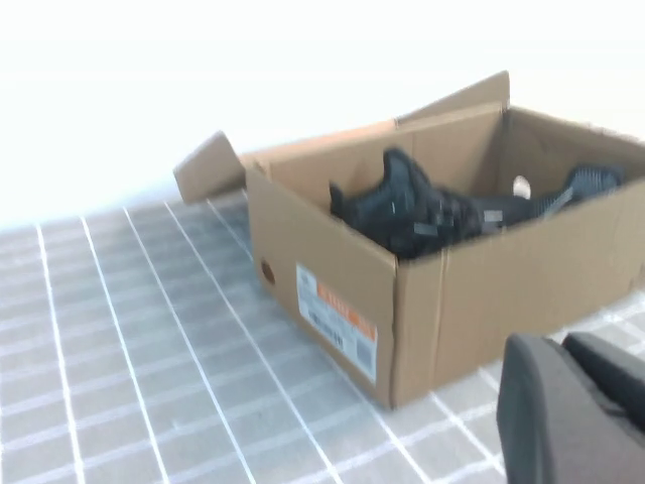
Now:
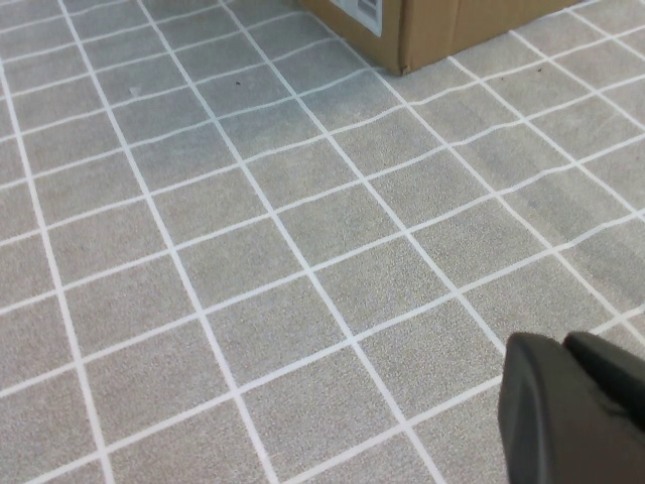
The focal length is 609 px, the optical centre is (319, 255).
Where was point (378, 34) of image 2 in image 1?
[373, 381]
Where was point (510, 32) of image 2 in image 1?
[479, 369]
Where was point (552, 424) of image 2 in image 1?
on the gripper
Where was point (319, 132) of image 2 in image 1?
[325, 466]
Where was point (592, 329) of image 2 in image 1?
out of view
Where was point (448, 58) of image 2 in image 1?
[430, 393]
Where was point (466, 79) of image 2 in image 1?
[444, 416]
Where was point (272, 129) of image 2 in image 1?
[287, 463]
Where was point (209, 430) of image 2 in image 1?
out of view
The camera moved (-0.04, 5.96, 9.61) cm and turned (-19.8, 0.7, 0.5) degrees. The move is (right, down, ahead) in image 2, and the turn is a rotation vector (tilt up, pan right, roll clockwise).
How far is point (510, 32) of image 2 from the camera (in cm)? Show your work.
In image 1: (479, 369)
Lens distortion: small
Without the rotation = (479, 369) rotated by (19.8, -0.7, -0.5) degrees = (470, 155)
Parallax in y = 155 - 32 = 123 px
Pixels from centre = 155 - 255 = -100 px
Depth = (focal length · move down - pixels from centre · move ahead) / parallax = (609 · 5.96 - (-100) · 9.61) / 123 = (3629.64 - (-961)) / 123 = 4590.64 / 123 = 37.3 cm
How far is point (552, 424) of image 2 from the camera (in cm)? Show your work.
In image 1: it moves with the camera, so can't triangulate
Estimated depth ≈ 8.0 cm
